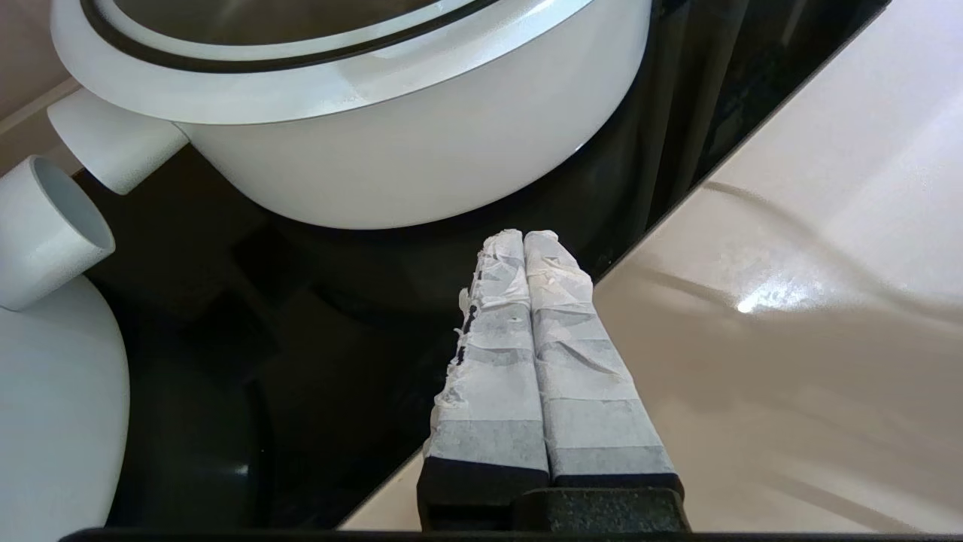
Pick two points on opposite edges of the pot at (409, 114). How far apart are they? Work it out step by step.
Actual size: about 29.6 cm
Edges: (50, 114), (609, 114)
Size in pixels = 609 - 50 = 559 px
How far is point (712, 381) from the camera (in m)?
0.227
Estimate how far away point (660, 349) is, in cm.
23.7
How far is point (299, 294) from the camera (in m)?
0.286
